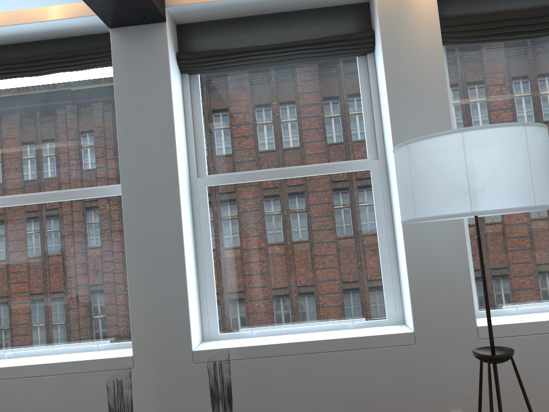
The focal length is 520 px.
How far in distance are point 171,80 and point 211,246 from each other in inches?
46.9

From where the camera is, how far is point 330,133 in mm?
3785

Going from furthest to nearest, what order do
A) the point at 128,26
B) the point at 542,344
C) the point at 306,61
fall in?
the point at 306,61 > the point at 128,26 > the point at 542,344

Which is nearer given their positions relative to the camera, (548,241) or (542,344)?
(542,344)

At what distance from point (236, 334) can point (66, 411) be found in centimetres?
120

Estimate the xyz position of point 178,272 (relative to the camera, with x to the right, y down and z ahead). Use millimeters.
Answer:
(-636, 436, 3422)

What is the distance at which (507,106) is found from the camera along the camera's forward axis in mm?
3710

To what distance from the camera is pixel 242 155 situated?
150 inches

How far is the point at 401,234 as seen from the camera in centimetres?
340

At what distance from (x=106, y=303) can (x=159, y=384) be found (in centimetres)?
76

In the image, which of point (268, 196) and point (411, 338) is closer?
point (411, 338)

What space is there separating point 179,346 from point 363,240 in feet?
4.77

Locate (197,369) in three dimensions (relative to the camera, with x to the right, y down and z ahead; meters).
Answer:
(-0.50, 1.06, 3.37)

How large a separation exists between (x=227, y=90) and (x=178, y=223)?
3.61 ft

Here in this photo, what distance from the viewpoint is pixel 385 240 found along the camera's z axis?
144 inches

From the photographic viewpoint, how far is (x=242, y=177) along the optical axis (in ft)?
12.3

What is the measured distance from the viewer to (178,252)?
3430 millimetres

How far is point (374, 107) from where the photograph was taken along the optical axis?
12.2 ft

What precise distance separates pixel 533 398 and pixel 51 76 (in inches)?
159

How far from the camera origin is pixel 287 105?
12.5ft

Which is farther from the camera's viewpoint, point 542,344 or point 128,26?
point 128,26

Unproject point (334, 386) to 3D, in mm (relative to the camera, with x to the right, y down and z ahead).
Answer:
(381, 1147, 3307)

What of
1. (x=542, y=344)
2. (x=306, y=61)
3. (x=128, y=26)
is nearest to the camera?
(x=542, y=344)
